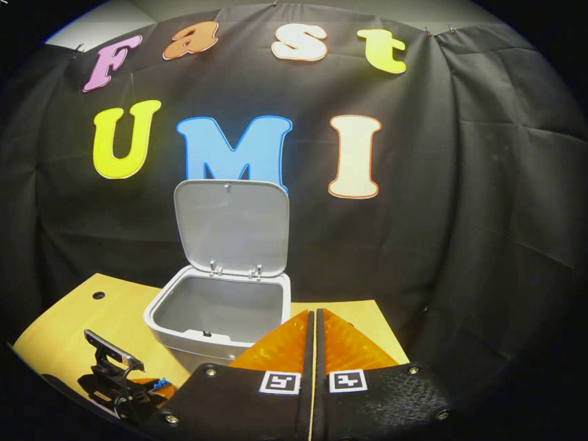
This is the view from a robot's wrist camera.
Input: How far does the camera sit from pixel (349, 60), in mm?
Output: 515 mm
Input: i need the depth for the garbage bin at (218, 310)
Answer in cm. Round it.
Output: 42 cm
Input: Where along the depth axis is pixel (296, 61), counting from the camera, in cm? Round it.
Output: 51 cm
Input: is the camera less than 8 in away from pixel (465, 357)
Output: no
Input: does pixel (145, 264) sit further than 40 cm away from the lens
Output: yes
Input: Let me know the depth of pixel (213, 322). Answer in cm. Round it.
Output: 41 cm
